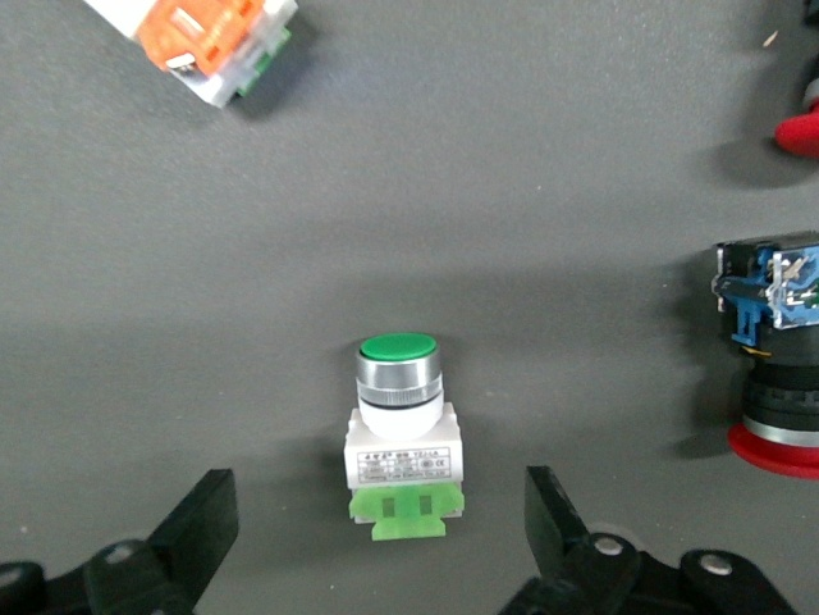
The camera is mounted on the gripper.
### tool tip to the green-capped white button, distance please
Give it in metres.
Roughly 0.03 metres

